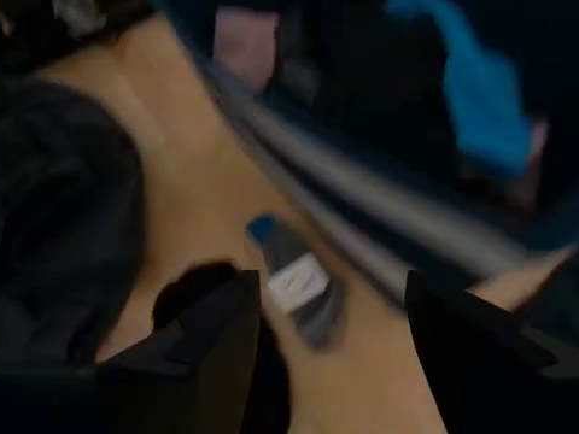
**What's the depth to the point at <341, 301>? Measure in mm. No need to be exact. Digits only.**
404

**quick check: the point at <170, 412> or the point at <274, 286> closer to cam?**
point at <170, 412>

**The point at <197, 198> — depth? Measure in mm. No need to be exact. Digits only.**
468

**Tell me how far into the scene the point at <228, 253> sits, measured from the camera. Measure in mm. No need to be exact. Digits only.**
435

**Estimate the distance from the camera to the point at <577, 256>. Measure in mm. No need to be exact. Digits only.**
395

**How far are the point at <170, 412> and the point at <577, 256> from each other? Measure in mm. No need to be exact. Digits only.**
465

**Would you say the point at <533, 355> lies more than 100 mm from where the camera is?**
No.

